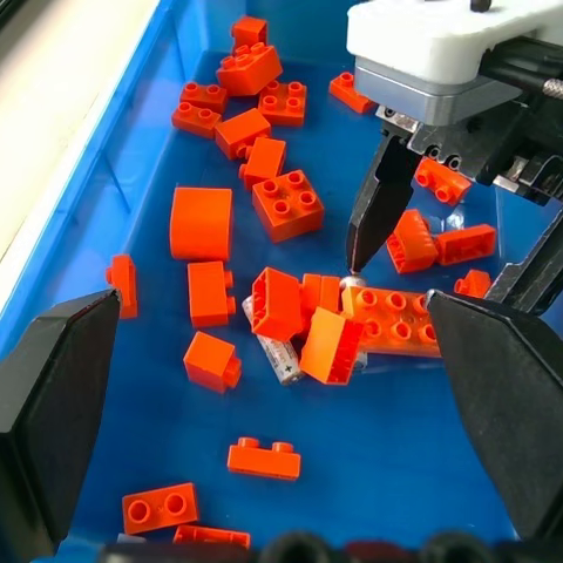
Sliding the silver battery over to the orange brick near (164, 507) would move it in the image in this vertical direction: down.
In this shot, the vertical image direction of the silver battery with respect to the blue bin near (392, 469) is up.
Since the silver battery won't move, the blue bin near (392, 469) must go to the left in the image to meet it.
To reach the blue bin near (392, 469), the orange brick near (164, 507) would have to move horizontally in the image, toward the right.
